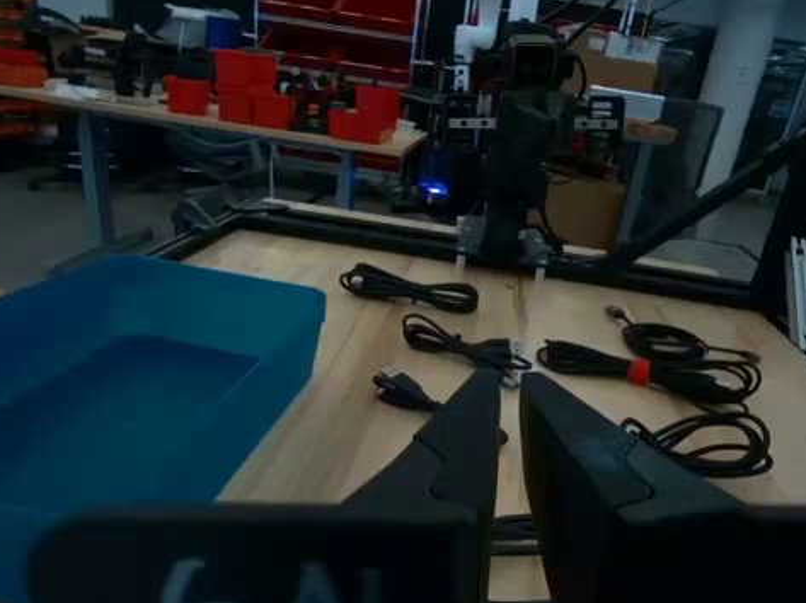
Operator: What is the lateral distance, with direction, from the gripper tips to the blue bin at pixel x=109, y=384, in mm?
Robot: Just about 272mm to the left.
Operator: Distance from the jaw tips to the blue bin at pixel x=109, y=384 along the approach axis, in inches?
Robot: It's 10.2in.
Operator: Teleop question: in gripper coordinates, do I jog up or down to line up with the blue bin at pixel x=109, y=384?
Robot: Go down.
